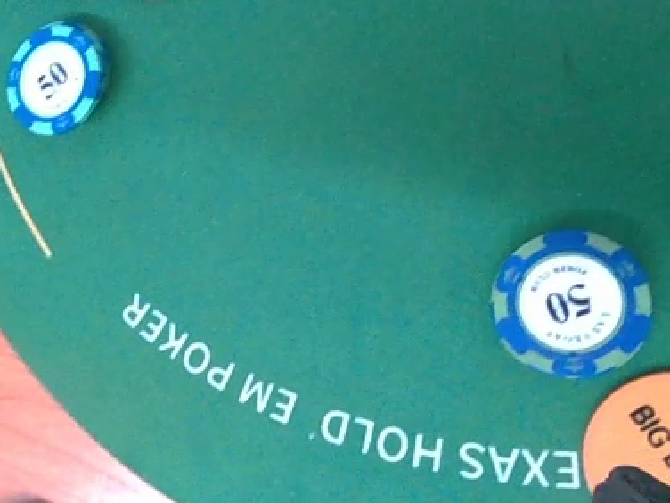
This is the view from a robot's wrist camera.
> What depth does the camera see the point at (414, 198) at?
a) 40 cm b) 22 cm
b
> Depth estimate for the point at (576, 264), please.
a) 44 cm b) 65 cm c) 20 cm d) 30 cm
c
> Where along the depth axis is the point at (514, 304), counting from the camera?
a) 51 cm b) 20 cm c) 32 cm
b
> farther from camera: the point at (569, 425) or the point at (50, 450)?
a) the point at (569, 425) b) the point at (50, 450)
b
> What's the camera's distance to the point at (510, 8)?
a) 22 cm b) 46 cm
a
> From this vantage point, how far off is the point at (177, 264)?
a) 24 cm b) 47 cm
a
